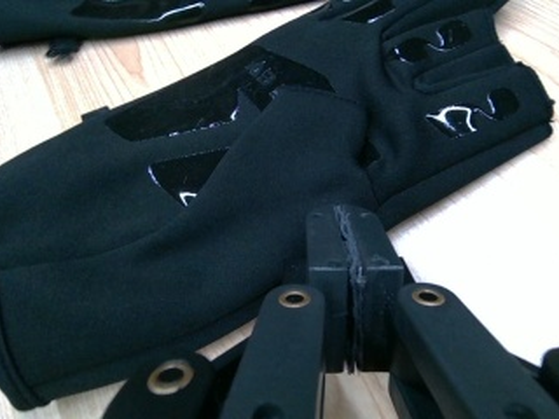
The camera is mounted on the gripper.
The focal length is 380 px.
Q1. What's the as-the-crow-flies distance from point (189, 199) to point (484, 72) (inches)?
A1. 4.4 in.

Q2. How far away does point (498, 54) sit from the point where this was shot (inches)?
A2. 5.2 in.

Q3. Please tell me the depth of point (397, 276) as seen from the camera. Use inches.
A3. 2.8 in.

